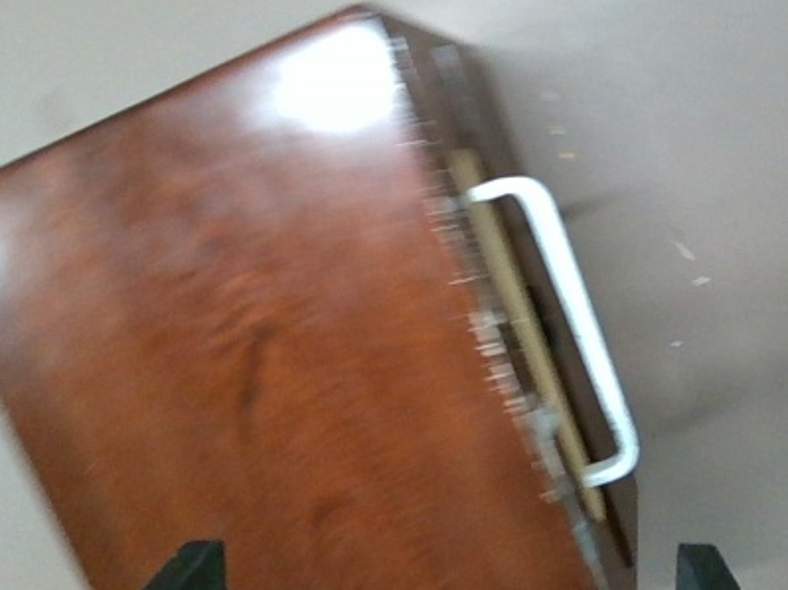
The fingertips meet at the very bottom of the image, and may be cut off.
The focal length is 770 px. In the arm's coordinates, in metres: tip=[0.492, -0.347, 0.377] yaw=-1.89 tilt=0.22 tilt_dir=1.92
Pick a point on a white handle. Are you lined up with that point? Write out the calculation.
White handle: at (532, 196)
Spot straight below the gripper: (558, 296)
Offset right in the picture ≈ -0.013 m
Offset up in the picture ≈ 0.049 m
Picture right, in the arm's axes = (cos(yaw), sin(yaw)) = (cos(-1.89), sin(-1.89)) = (-0.314, -0.949)
Picture up, in the arm's axes = (-sin(yaw), cos(yaw)) = (0.949, -0.314)
Move = offset right × picture right + offset up × picture up = -0.013 × (-0.314, -0.949) + 0.049 × (0.949, -0.314) = (0.051, -0.003) m
Target = tip + move = (0.492, -0.347) + (0.051, -0.003) = (0.543, -0.350) m
Length of the move = √(0.051² + (-0.003)²) = 0.051 m
Lined up (within 0.02 m)? 0.051 ≥ 0.02, so no
